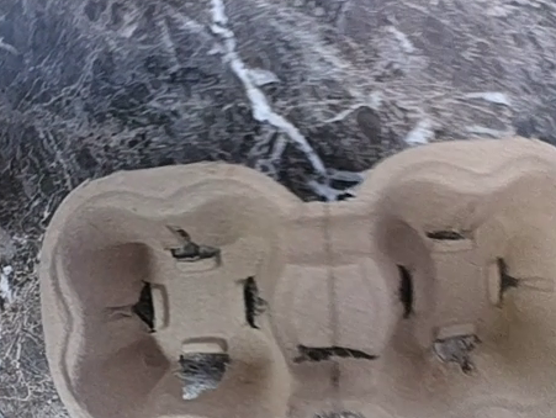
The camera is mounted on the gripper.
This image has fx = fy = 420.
Operator: If I'm looking through this camera, how far away is the brown pulp carrier located at (326, 305) in cm? Just the number.
Robot: 13.0
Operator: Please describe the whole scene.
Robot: A tan molded carrier with rounded cup wells and dark slots sits in the lower part of the view. Behind and around it is a grey, mottled surface with pale streaks, including a jagged white line running down from the top. The picture is somewhat blurry.
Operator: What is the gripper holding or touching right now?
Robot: No gripper can be seen in the photo, so it isn't clear whether it is holding or touching anything.
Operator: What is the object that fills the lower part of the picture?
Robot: It is a brown molded pulp drink carrier.
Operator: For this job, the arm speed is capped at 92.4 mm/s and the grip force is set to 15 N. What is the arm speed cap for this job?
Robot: The arm speed is capped at 92.4 mm/s.
